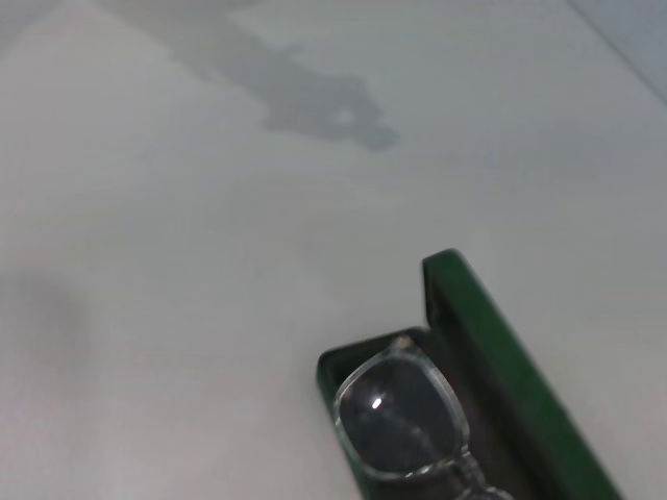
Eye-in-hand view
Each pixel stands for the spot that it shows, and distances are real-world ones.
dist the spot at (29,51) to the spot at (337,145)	25.3 cm
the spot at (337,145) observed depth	46.9 cm
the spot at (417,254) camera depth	40.2 cm
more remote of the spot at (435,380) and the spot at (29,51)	the spot at (29,51)
